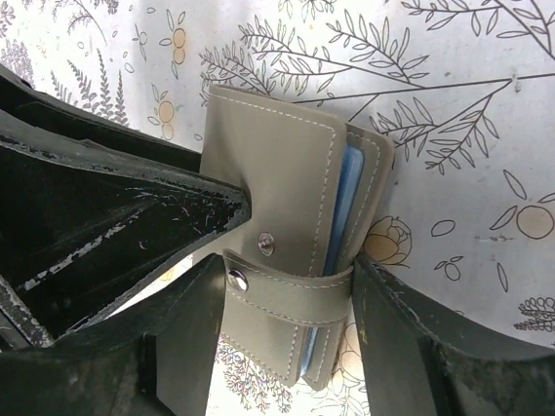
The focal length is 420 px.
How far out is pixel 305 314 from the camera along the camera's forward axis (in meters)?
0.144

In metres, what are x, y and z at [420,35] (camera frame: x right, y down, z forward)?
(0.043, -0.052, 0.125)

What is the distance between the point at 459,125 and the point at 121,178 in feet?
0.344

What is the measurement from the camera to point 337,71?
0.146m

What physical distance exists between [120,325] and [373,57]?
0.358ft

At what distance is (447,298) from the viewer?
13.2cm

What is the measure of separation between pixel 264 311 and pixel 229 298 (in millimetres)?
22

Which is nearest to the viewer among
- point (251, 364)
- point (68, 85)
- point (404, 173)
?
point (404, 173)

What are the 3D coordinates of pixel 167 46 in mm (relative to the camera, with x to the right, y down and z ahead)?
(-54, -80, 209)

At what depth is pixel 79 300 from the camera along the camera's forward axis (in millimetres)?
141

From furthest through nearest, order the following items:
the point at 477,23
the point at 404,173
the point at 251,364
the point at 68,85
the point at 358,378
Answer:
the point at 68,85
the point at 251,364
the point at 358,378
the point at 404,173
the point at 477,23

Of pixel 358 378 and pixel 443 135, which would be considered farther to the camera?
pixel 358 378

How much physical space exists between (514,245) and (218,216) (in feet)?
0.321

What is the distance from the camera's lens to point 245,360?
0.672 ft

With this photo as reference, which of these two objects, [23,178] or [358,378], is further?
[358,378]

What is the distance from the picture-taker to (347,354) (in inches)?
6.37

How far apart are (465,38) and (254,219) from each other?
0.304 ft

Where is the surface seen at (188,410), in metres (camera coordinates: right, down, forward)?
(-0.021, 0.047, 0.098)

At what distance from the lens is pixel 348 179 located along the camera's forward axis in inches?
5.31

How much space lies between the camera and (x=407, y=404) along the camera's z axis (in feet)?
0.256

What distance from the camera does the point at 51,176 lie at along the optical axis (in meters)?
0.125

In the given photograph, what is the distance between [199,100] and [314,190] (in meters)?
0.090

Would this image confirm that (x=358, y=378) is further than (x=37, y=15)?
No
